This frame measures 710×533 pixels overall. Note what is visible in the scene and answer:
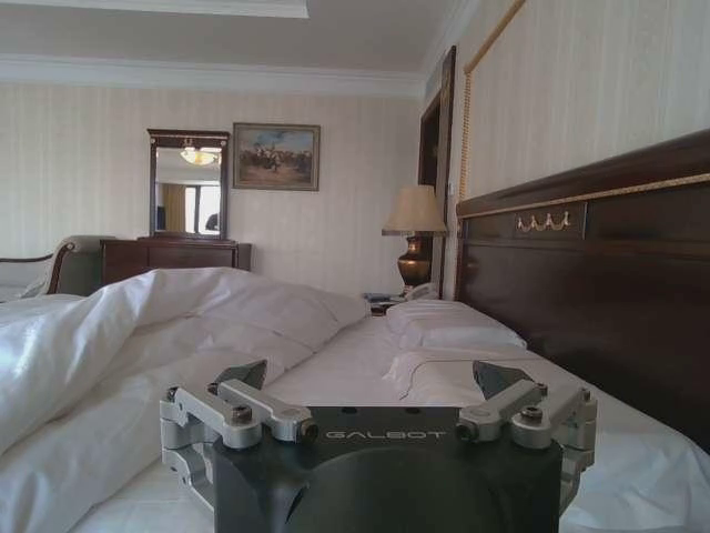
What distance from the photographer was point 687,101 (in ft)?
2.878

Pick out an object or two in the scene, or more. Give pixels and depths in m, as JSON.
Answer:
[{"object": "pillows", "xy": [449, 324], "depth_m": 1.574}]

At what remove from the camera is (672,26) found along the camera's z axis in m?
0.929

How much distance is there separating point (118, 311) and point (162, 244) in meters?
3.019

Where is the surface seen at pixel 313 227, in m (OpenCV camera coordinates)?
(-0.349, -0.392, 4.099)

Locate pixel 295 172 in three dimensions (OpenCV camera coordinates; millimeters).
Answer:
(-511, -896, 4052)

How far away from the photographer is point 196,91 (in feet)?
13.071

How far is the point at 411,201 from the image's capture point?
2.731 meters

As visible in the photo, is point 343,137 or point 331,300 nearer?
point 331,300

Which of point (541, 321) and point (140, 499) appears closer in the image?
point (140, 499)

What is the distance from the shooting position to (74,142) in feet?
13.099

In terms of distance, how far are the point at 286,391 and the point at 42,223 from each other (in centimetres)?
405.2

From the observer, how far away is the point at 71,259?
134.51 inches

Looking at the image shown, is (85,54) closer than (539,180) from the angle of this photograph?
No

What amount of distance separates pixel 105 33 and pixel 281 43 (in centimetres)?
136.3

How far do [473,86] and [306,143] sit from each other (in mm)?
1949

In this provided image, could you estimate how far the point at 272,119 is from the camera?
401.9cm

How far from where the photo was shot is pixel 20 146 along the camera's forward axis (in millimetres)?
3985
